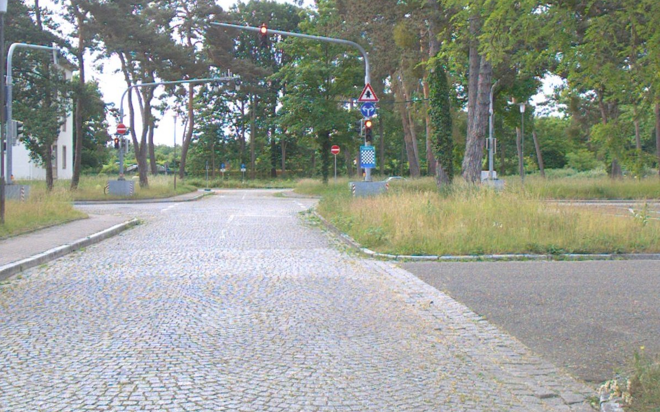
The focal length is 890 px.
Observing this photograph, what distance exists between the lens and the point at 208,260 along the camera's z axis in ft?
50.3

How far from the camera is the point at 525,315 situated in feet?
31.8

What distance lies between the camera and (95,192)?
56.8m

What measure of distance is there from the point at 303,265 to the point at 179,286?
3207 mm

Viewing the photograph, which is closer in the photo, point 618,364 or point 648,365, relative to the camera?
point 648,365

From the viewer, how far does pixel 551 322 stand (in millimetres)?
9345

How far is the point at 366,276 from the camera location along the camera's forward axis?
520 inches

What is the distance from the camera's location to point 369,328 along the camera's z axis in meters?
8.95

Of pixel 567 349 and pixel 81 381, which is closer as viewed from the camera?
pixel 81 381

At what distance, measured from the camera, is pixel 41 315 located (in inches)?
378

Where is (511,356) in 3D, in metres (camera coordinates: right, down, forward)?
(1.59, 1.26, 7.89)

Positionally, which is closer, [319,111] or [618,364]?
[618,364]

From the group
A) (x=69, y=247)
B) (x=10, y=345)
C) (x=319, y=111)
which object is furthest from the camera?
(x=319, y=111)

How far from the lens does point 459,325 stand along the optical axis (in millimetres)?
9470

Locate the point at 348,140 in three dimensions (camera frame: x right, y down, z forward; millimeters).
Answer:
(1375, -4727, 66759)

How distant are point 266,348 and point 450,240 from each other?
998 centimetres

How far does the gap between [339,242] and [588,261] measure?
6.80 meters

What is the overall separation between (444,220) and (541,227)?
3.20 m

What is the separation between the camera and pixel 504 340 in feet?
28.5

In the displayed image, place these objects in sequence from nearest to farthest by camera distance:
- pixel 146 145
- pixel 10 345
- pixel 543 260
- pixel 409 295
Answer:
pixel 10 345, pixel 409 295, pixel 543 260, pixel 146 145

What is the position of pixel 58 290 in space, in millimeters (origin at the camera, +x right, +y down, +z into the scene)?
(-3613, 1068, 11666)

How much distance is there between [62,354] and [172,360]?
106 cm

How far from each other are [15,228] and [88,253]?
3876 millimetres
